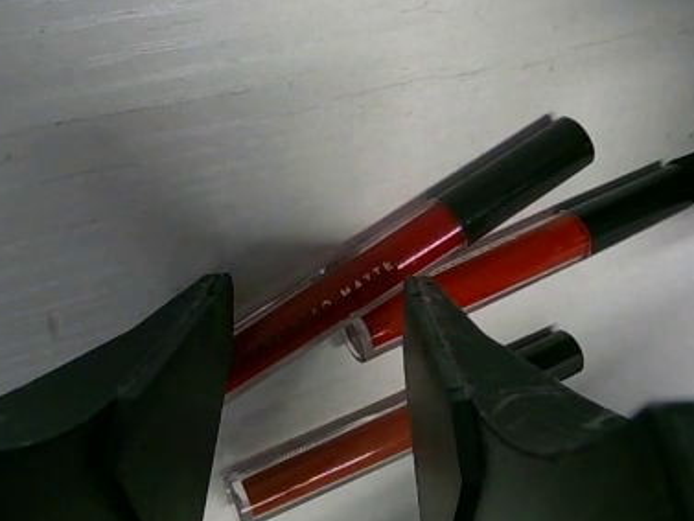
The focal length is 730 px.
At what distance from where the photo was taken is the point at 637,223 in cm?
19.1

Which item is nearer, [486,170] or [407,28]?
[407,28]

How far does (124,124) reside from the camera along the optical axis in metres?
0.13

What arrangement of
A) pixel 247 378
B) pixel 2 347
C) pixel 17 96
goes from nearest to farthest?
pixel 17 96
pixel 2 347
pixel 247 378

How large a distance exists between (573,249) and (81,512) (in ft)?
0.47

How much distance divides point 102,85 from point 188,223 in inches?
1.27

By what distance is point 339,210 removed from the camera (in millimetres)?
157

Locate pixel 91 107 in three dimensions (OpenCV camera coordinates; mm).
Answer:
(-44, -26, 122)

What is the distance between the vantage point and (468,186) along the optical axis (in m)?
0.16

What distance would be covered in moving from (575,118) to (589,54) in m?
0.02

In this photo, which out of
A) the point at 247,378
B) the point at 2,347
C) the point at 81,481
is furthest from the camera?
the point at 247,378

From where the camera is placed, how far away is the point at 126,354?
3.92 inches

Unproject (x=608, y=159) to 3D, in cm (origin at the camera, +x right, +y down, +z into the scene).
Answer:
(6.9, -2.7, 18.9)

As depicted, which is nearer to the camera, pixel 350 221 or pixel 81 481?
pixel 81 481

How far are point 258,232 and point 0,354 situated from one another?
0.177ft

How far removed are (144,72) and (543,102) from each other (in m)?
0.09

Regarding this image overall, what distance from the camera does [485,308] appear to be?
0.638 ft

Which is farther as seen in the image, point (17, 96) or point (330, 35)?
point (330, 35)

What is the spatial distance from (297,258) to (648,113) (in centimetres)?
10.3

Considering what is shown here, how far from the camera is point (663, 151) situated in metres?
0.20

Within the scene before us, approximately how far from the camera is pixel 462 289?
17.4cm

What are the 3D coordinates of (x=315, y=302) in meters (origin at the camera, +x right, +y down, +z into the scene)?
(-0.007, 0.009, 0.156)

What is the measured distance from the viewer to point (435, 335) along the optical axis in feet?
0.35
